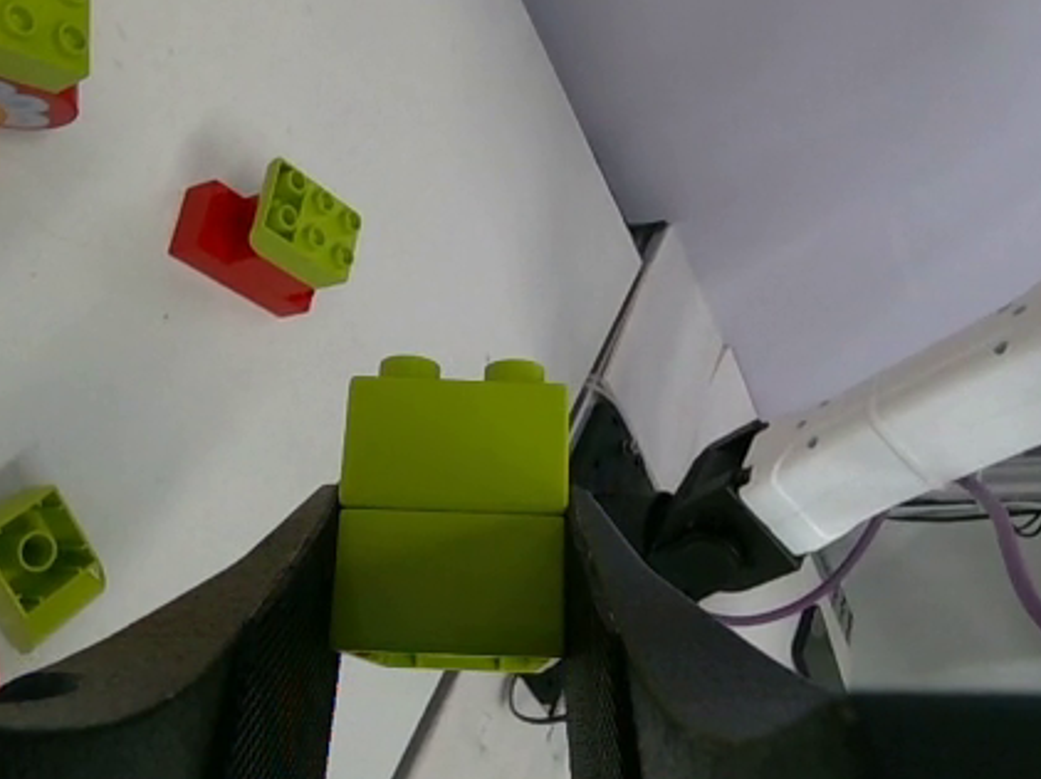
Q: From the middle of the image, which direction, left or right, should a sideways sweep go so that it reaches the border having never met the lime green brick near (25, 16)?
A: Right
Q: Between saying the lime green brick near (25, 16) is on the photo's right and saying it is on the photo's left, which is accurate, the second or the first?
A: The second
